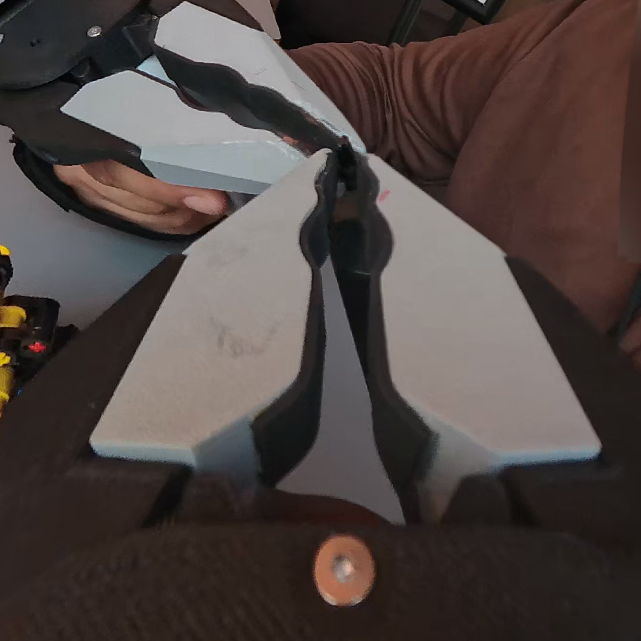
[INFO] the point at column 635, row 288 depth: 24 centimetres
[INFO] the point at column 541, row 328 distance from viewpoint: 8 centimetres
[INFO] the point at column 449, row 11 depth: 97 centimetres
